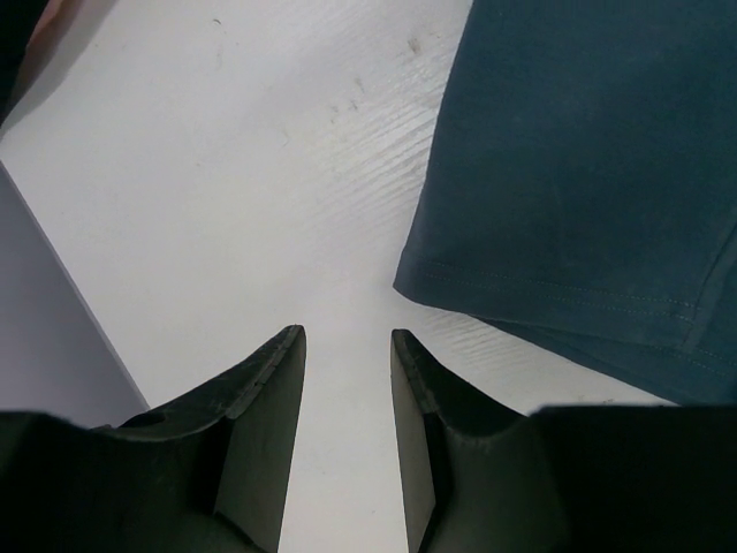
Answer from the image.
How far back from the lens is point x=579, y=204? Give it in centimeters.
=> 18.9
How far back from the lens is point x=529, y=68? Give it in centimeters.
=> 18.1
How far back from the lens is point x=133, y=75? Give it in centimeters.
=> 24.9
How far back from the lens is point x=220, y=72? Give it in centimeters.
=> 23.1
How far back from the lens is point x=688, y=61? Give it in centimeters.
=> 16.3
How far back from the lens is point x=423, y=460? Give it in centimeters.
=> 8.0
